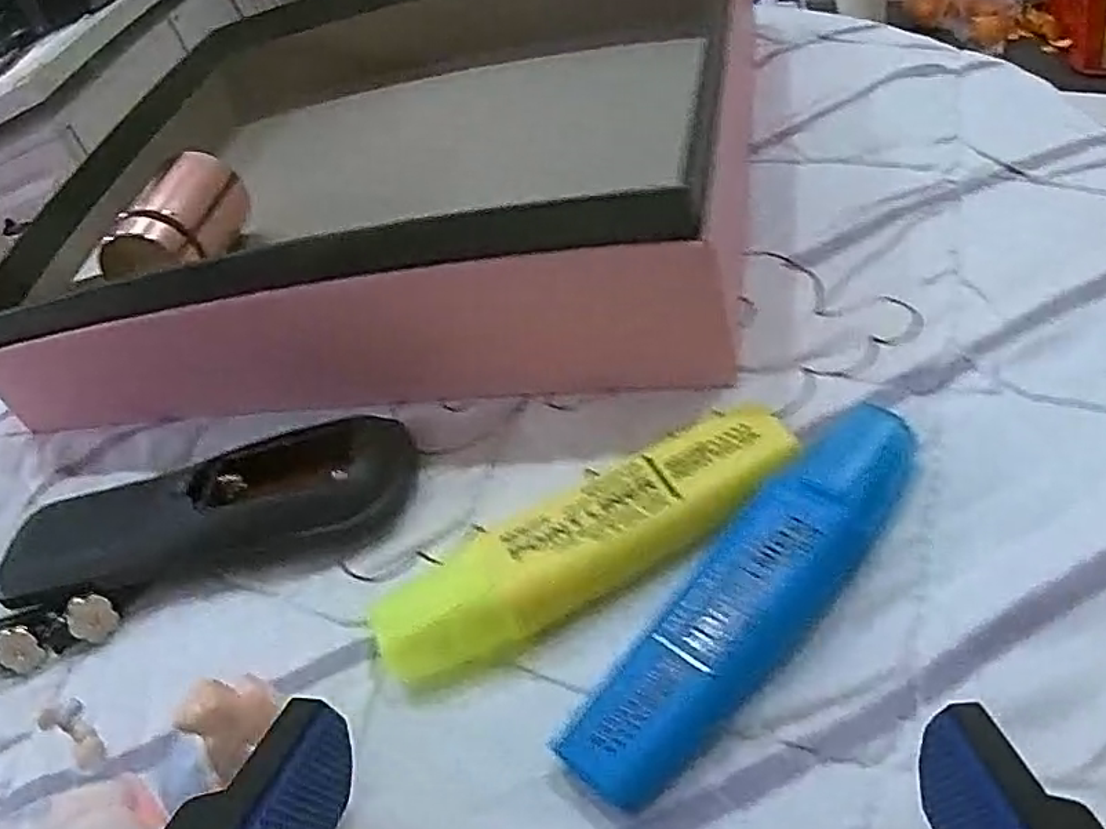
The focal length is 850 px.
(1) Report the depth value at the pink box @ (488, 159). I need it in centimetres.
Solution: 30.8 centimetres
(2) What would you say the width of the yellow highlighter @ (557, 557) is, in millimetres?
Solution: 25 millimetres
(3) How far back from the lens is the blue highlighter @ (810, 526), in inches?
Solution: 6.7 inches
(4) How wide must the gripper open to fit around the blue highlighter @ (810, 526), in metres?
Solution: 0.025 metres
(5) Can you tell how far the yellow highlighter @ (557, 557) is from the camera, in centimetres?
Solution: 17.9 centimetres
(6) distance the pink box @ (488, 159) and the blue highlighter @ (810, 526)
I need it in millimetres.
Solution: 214 millimetres
